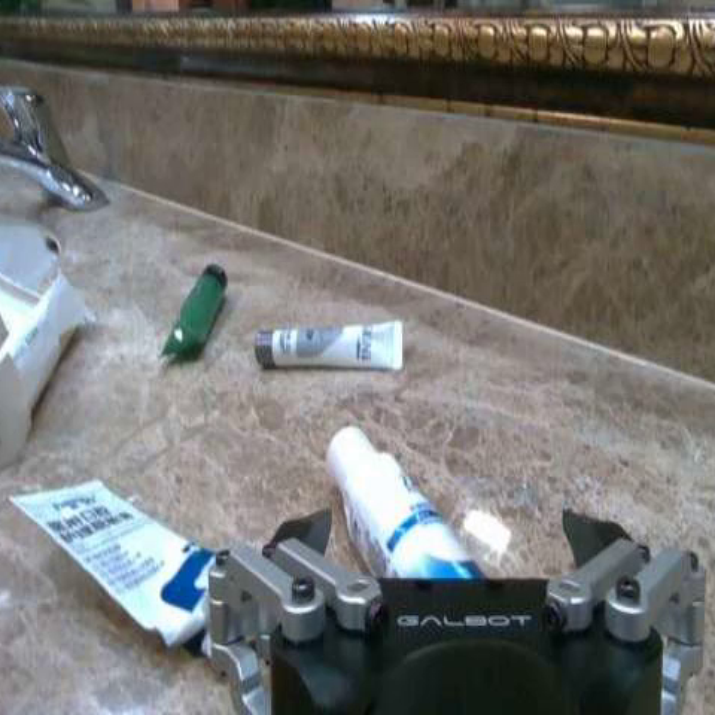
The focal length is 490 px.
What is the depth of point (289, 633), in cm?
11.8
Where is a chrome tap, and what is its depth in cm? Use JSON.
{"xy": [3, 142], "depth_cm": 64.9}
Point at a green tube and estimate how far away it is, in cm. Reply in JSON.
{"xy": [195, 312], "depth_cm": 41.7}
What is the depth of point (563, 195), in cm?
36.5
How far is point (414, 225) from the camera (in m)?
0.455
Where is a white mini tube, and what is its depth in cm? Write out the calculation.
Pixel: (328, 347)
Edges: (255, 345), (402, 345)
Span in the image = 402 - 255 = 147 px
Actual span ≈ 11.5 cm
Depth = focal length × actual span / span in the image = 490 × 11.5 / 147 = 38.3 cm
